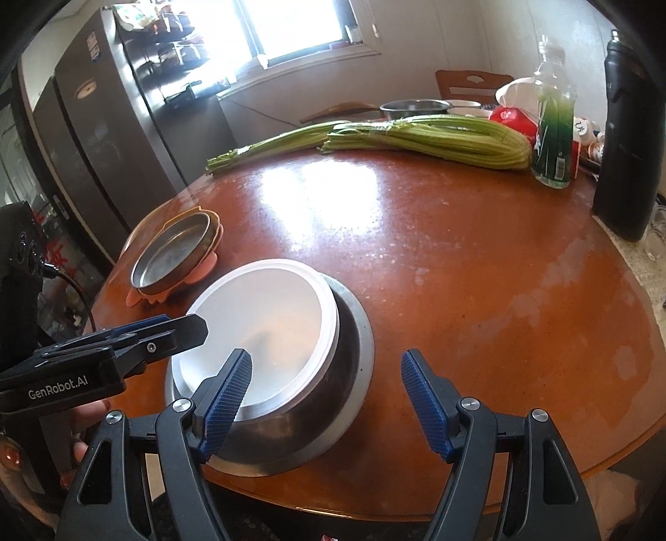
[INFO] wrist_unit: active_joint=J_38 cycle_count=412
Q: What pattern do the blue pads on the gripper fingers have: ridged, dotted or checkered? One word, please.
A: Ridged
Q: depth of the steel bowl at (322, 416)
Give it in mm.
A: 109
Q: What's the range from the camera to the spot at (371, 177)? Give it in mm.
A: 361
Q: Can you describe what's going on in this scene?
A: A gripper with blue-padded fingers is held over a glossy reddish-brown table, close to a white bowl resting in a metal one. A long bunch of green celery-like stalks lies toward the back, along with bottles and other dishes. Behind the table are a bright window and a tall dark refrigerator.
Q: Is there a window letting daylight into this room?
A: Yes, there is a bright window at the back of the room.
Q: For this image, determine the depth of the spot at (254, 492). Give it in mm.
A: 122
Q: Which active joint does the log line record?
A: J_38
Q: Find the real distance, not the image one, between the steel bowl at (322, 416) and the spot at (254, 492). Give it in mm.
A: 89
